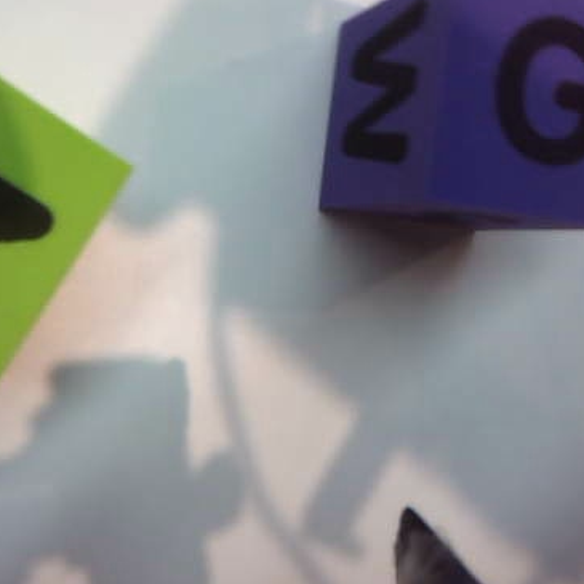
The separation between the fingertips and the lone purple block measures 10.6 cm.
